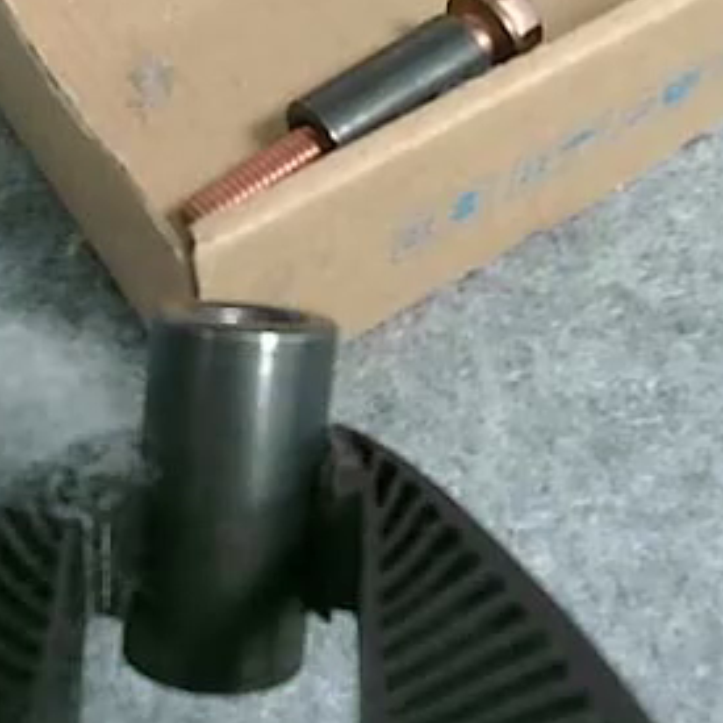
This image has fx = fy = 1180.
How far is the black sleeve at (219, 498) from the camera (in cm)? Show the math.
Physical size ~ 1.8 cm
Endpoints: (144, 489), (314, 510)
Size in the image = sqrt((314 - 144)**2 + (510 - 489)**2) = 171 px
Distance = focal length * physical size / size in the image = 1180 * 1.8 / 171 = 12.4 cm
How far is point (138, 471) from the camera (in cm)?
12.1
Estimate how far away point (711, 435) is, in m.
0.189
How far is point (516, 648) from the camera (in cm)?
9.3
